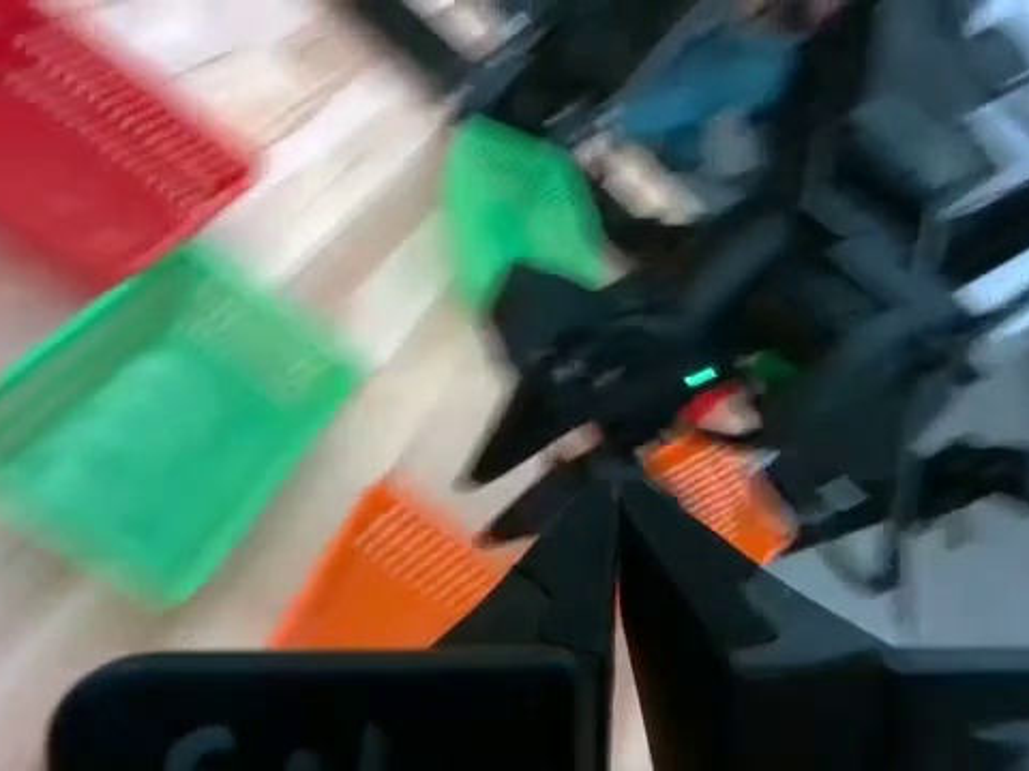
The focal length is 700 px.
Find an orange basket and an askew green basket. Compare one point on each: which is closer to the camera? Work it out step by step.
Orange basket: pixel (404, 577), depth ≈ 40.2 cm
Askew green basket: pixel (127, 446), depth ≈ 34.4 cm
Comparison: 34.4 < 40.2
Closer to the camera: askew green basket
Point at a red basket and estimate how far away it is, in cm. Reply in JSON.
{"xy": [18, 116], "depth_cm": 38.5}
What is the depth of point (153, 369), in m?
0.369
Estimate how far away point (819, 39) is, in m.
0.291
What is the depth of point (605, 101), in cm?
64.1
